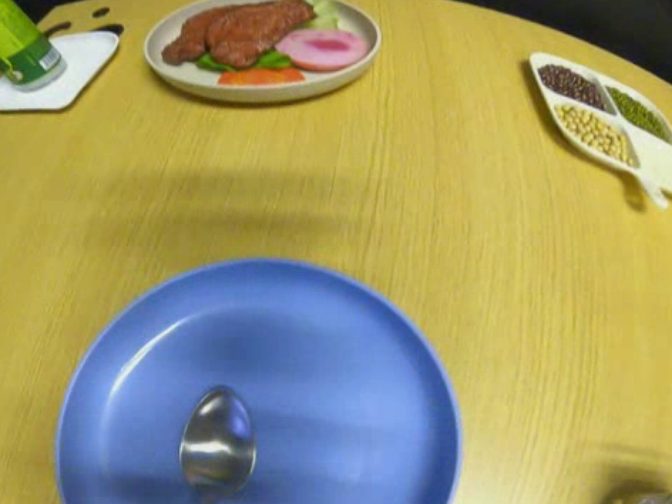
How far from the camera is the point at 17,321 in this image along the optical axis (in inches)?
10.44

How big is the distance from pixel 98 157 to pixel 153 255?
0.131 meters

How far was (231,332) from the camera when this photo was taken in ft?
0.811

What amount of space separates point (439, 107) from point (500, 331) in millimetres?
206

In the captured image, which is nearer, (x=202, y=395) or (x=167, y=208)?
(x=202, y=395)

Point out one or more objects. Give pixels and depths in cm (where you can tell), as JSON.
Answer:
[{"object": "blue plate", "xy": [340, 406], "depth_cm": 22.8}, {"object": "divided snack dish", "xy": [614, 121]}, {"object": "food plate", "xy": [262, 46], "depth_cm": 37.0}, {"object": "table", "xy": [497, 306], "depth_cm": 26.4}]

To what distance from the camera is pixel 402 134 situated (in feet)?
1.114

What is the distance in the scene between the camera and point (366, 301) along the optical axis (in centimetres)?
24.0

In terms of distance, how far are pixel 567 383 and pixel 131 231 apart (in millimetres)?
299

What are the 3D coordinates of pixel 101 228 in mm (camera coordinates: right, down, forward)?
(-162, -25, 303)

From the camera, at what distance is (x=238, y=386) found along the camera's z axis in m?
0.233

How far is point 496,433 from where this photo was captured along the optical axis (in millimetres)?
225

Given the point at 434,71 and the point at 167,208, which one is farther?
the point at 434,71

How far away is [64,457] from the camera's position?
190mm

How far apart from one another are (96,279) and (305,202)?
15.1cm

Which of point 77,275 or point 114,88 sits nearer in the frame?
point 77,275

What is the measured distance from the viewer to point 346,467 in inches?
8.26

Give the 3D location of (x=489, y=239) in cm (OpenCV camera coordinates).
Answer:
(9.8, -1.4, 28.8)
